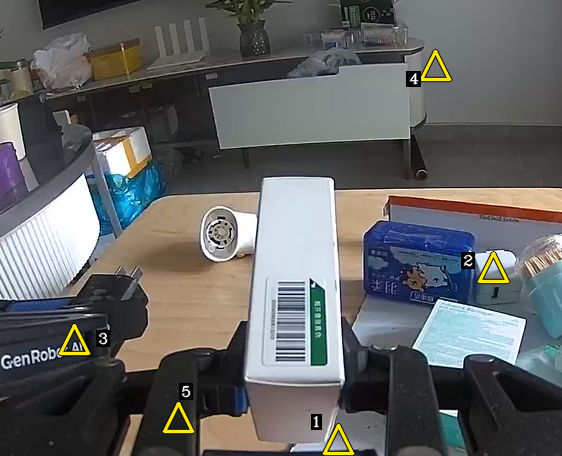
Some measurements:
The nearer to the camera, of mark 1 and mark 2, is mark 1.
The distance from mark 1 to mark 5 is 21.3 centimeters.
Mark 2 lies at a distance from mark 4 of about 141.7 centimeters.
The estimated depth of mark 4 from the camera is 152.0 centimeters.
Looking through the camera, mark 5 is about 6.8 centimeters away.
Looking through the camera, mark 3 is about 13.1 centimeters away.
